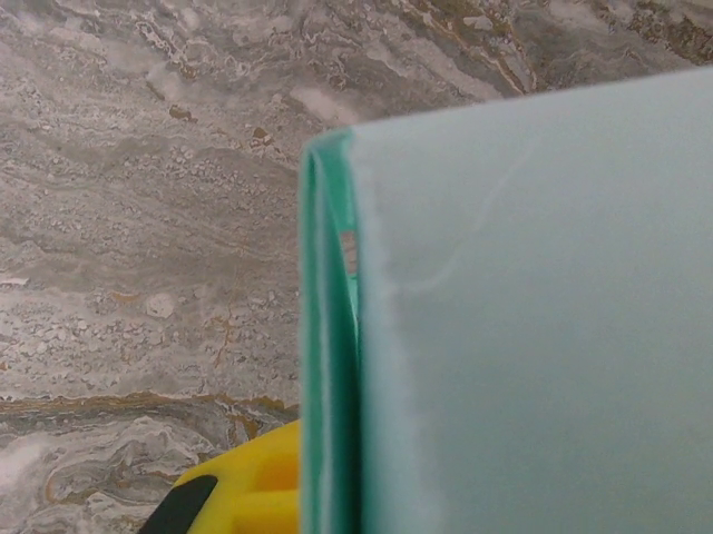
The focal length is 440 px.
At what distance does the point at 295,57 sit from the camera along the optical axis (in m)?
0.202

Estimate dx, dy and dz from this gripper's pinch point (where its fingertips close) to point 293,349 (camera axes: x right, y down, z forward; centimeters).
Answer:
(-3.1, 0.0, 9.5)

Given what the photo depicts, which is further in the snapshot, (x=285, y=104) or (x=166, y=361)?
(x=285, y=104)

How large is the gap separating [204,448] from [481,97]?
0.209 metres

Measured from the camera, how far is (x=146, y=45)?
0.187 metres

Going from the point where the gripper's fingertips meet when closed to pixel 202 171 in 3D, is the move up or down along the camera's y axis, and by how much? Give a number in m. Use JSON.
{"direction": "up", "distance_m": 0.076}

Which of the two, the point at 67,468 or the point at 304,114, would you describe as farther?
the point at 304,114

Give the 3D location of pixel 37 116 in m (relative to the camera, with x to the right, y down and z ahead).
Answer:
(-0.131, -0.061, 0.175)

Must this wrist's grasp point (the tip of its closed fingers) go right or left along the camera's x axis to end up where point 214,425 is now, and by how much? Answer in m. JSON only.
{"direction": "left", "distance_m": 0.062}

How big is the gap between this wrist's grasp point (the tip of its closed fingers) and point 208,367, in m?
0.108

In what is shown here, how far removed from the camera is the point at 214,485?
61 mm

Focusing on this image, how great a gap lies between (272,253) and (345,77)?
91 millimetres

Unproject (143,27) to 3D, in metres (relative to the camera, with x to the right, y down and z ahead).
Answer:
(-0.095, -0.105, 0.188)

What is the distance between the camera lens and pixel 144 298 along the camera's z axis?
177 millimetres

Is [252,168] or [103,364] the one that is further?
[252,168]

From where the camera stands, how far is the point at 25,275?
16.8 centimetres

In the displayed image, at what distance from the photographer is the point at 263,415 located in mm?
182

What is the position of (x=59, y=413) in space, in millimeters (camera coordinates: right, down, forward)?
(-116, 56, 165)

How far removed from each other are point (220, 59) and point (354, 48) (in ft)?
0.208

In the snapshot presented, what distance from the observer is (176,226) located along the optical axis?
18.2 cm

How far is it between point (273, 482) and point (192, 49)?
189 mm

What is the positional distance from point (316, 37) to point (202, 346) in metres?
0.151

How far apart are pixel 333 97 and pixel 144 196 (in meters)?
0.095

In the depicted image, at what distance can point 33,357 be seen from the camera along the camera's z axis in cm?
16.6

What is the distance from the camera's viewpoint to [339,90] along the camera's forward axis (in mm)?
205
